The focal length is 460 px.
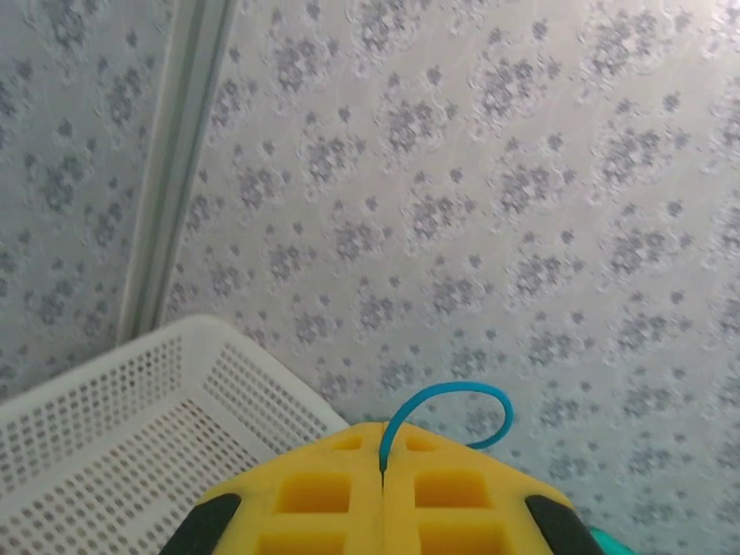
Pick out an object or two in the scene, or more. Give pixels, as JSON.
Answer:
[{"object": "blue cable", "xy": [457, 389]}]

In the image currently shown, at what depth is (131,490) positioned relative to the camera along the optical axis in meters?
0.466

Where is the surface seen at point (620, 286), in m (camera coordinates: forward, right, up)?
(0.422, 0.229, -0.007)

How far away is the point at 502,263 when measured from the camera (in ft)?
1.446

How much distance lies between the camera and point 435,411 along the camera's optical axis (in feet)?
1.793

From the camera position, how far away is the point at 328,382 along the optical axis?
56.9cm

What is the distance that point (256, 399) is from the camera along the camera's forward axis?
21.92 inches

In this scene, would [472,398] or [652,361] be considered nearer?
[652,361]

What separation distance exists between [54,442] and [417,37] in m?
0.501

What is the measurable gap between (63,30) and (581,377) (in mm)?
528

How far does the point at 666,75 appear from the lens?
1.115 feet

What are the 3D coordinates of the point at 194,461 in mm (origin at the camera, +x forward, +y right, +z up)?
(517, -207, -211)

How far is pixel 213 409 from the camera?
574 mm

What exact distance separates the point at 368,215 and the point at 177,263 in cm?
25.1

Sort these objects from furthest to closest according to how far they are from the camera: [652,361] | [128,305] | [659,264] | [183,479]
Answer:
[128,305] → [183,479] → [652,361] → [659,264]

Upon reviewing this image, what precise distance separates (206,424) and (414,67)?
18.43 inches

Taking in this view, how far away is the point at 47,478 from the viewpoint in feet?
1.439

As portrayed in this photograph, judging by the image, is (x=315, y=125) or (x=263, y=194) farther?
(x=263, y=194)
